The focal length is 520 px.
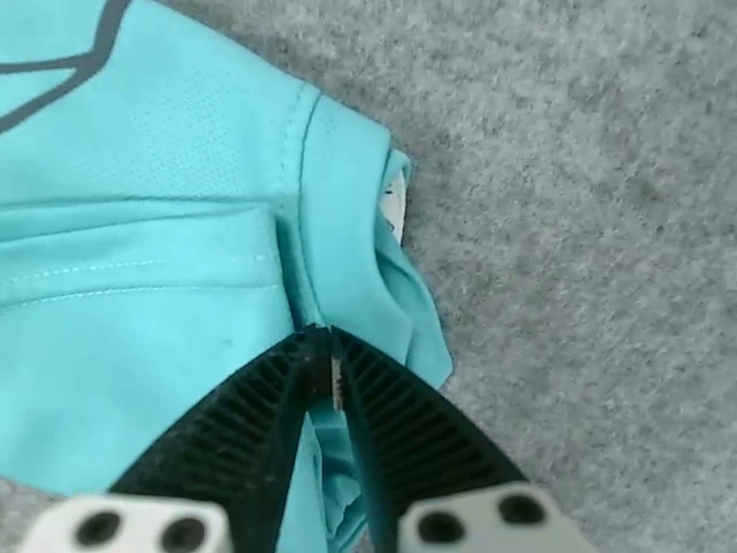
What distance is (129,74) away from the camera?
13.1 cm

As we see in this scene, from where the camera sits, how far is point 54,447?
146 mm

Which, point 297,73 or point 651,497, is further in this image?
point 651,497

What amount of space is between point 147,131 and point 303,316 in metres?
0.062

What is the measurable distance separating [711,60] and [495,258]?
0.259ft

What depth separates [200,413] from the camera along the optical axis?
9.9 centimetres

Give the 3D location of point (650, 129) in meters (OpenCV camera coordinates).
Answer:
(0.081, -0.039, 0.147)

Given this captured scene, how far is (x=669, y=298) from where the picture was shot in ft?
0.525

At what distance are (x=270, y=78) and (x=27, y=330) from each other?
0.308 feet

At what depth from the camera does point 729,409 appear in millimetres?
171

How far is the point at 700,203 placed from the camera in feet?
0.502

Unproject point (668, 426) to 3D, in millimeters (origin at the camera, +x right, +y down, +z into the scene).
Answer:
(100, 51, 171)

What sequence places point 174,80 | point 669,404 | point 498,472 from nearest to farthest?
point 498,472 < point 174,80 < point 669,404

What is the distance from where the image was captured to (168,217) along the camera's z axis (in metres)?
0.138

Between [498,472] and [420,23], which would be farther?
[420,23]

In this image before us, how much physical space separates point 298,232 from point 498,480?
3.14 inches

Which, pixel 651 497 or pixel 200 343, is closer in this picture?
pixel 200 343

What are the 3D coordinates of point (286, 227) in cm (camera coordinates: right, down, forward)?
(-2.0, -1.1, 13.9)

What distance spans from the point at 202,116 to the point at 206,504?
0.093 metres

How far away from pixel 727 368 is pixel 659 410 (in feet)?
0.083

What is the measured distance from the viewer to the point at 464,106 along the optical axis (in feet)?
0.470

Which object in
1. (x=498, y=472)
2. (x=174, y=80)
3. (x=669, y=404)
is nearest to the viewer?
(x=498, y=472)

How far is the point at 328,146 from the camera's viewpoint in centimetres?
13.3
